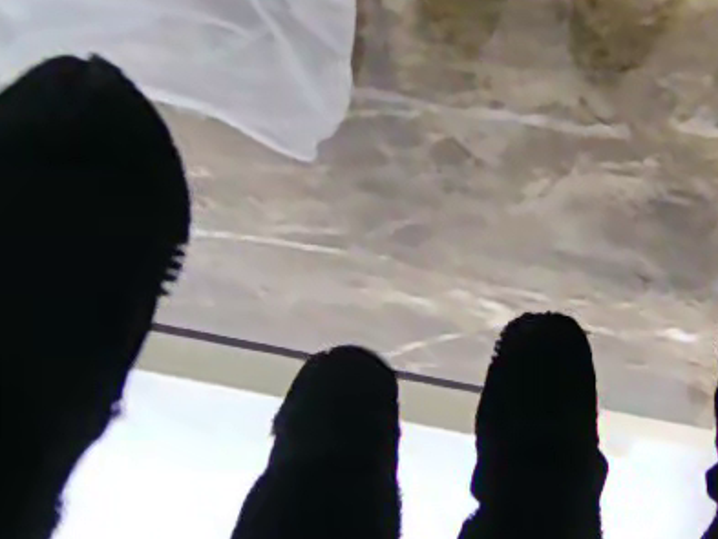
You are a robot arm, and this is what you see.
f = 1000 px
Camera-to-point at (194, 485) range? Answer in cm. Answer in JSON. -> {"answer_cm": 42.2}
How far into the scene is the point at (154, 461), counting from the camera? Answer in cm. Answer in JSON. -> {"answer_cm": 43.3}
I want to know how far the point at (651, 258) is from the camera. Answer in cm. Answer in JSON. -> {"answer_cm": 20.5}
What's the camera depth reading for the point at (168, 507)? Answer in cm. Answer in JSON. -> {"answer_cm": 42.2}
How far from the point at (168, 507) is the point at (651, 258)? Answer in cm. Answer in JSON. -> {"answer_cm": 27.5}
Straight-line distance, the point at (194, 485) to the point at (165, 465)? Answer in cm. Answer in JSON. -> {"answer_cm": 1.7}
